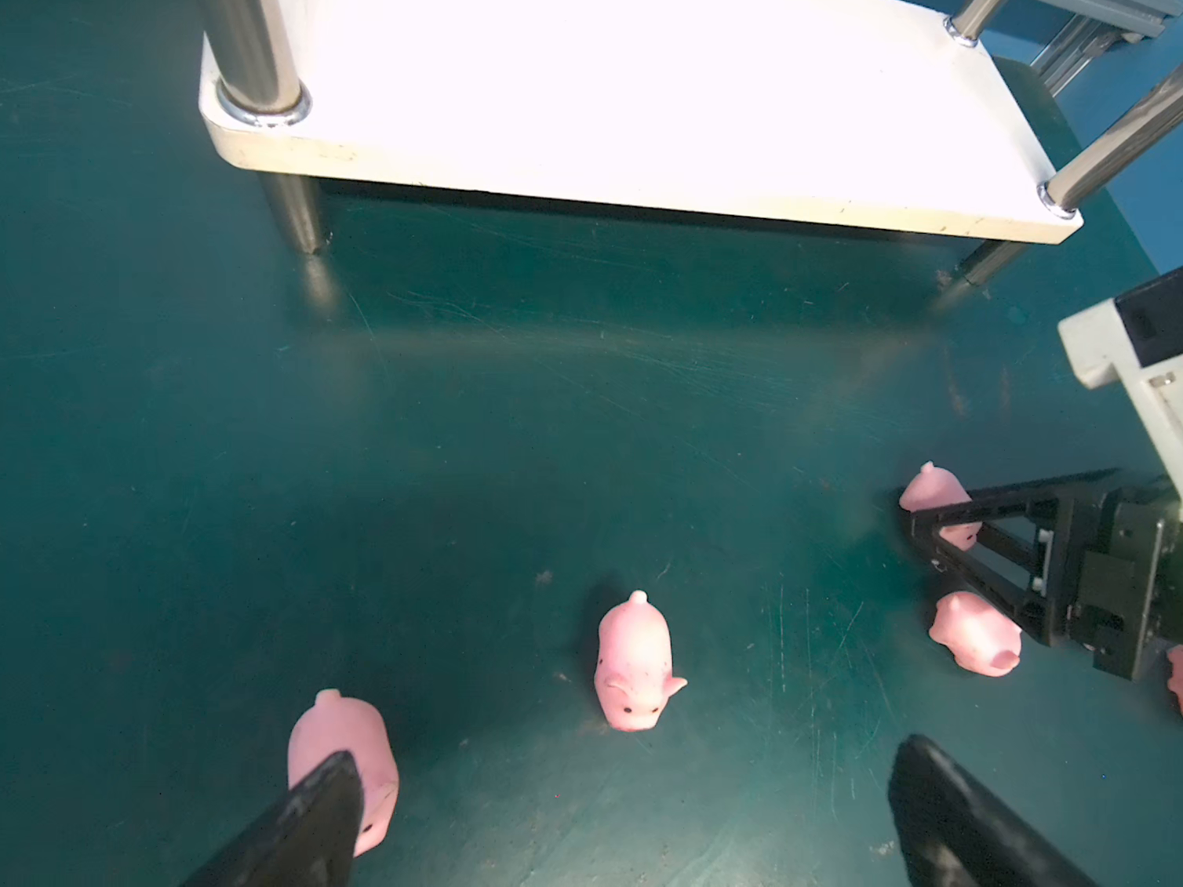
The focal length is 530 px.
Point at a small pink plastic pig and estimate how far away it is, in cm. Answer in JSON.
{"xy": [636, 685], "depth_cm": 20.2}
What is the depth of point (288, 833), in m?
0.073
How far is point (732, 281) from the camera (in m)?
0.327
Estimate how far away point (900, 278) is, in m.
0.379
